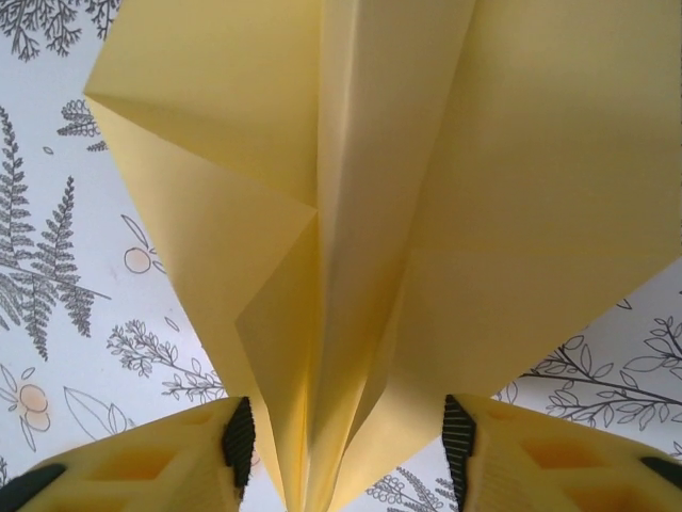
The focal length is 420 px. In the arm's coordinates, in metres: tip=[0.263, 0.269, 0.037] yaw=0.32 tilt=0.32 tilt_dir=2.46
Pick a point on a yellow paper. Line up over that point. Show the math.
Yellow paper: at (394, 194)
Spot straight below the gripper: (351, 407)
Offset right in the picture ≈ 0.011 m
Offset up in the picture ≈ 0.049 m
Picture right, in the arm's axes = (cos(yaw), sin(yaw)) = (cos(0.32), sin(0.32)) = (0.949, 0.315)
Picture up, in the arm's axes = (-sin(yaw), cos(yaw)) = (-0.315, 0.949)
Move = offset right · picture right + offset up · picture up = 0.011 · (0.949, 0.315) + 0.049 · (-0.315, 0.949) = (-0.005, 0.050) m
New position = tip + move = (0.263, 0.269) + (-0.005, 0.050) = (0.258, 0.319) m
Distance to move = √((-0.005)² + 0.050²) = 0.050 m
Lined up already (within 0.02 m)? 0.050 ≥ 0.02, so no
